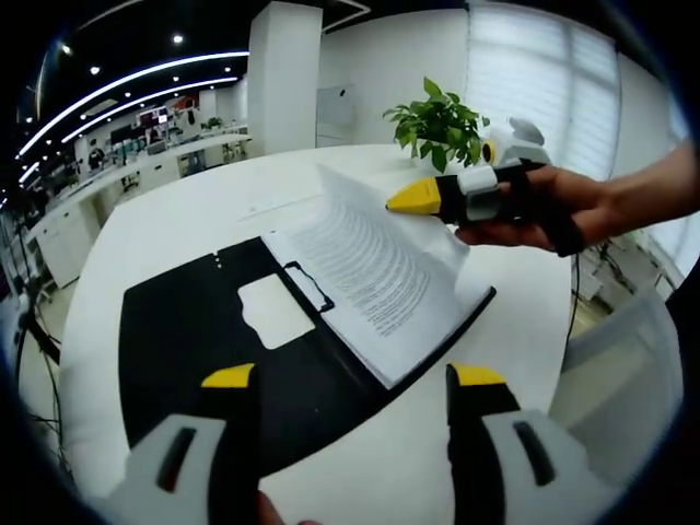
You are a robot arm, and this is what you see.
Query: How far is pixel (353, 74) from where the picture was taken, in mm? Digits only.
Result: 2457
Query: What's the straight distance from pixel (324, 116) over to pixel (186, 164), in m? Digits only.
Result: 2.78
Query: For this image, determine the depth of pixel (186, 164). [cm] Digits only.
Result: 327
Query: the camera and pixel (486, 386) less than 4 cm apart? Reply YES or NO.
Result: NO.
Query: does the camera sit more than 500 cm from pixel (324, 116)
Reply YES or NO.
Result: NO.
